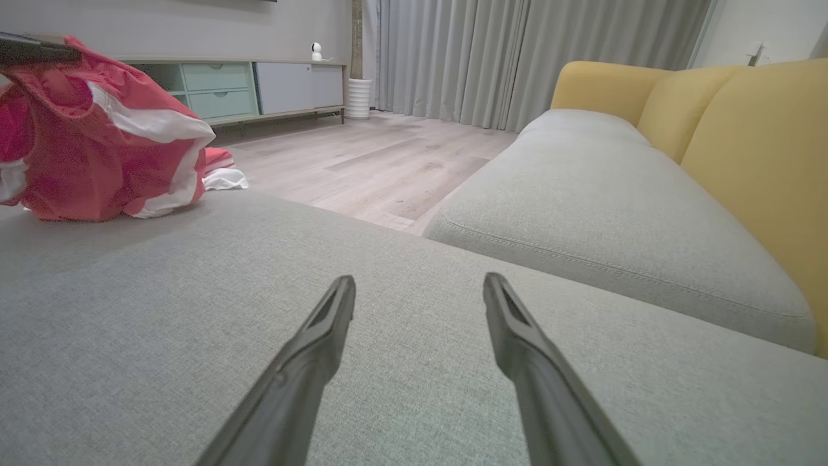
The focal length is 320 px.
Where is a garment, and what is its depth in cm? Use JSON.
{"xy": [98, 162], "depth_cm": 29.6}
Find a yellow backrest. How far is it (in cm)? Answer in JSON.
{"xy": [744, 142], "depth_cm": 76.4}
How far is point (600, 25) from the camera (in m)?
2.699
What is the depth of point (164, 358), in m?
0.188
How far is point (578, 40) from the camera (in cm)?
280.6
